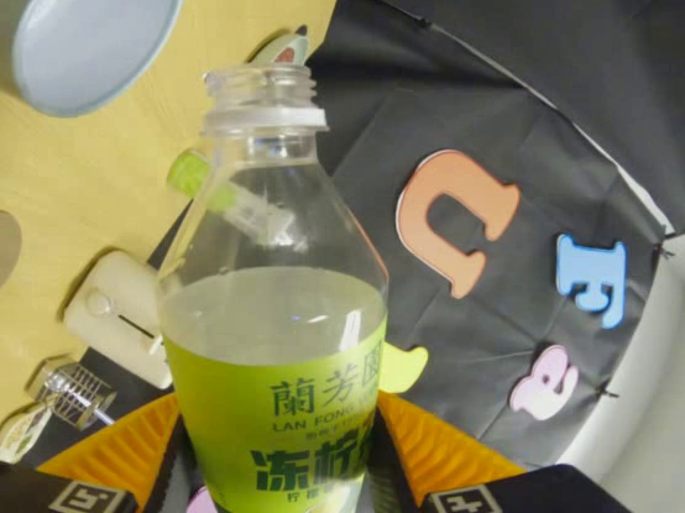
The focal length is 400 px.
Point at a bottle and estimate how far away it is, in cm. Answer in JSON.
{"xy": [272, 292], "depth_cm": 9.1}
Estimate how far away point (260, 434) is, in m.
0.093
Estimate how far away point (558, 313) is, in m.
0.841
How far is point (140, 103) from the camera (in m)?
0.396
